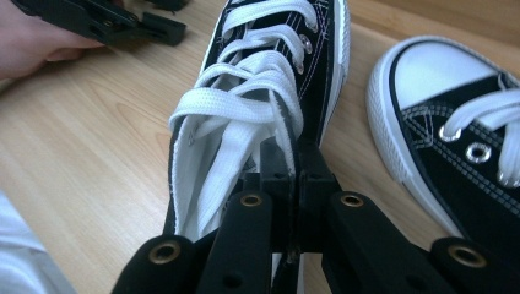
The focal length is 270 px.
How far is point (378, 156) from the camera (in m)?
0.191
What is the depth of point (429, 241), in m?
0.166
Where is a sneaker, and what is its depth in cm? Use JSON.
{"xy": [443, 103], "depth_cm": 14.7}
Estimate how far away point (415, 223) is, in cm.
17.1
